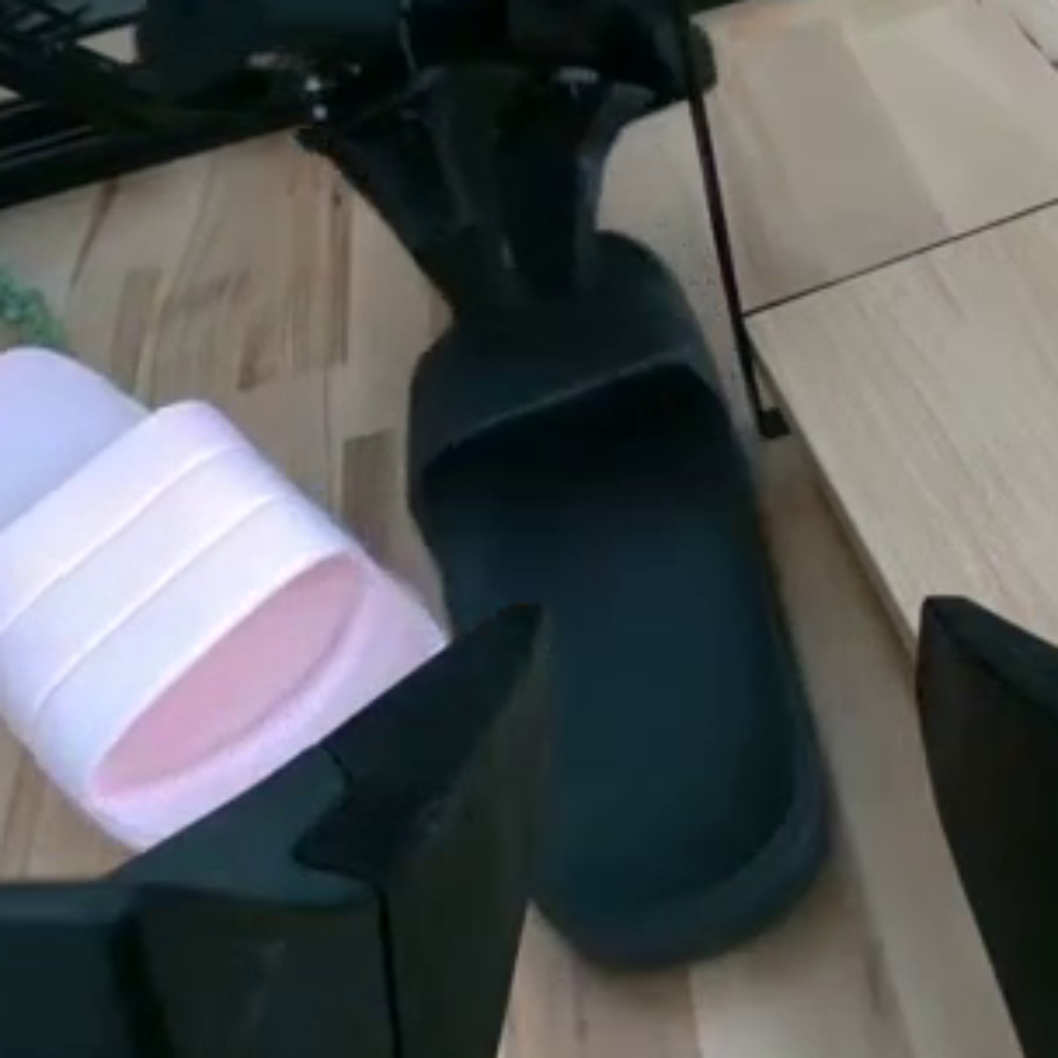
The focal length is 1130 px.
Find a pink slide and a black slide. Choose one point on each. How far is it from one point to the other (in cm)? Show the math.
Pink slide: pixel (175, 621), depth ≈ 28.7 cm
Black slide: pixel (586, 502), depth ≈ 31.4 cm
Offset across the image ≈ 10.8 cm
Depth offset = 31.4 - 28.7 = 2.7 cm
Total distance = √(offset across the image² + depth offset²) = √(10.8² + 2.7²) = 11.1 cm
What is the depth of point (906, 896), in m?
0.255
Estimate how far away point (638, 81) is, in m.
0.326
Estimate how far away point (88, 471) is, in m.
0.308
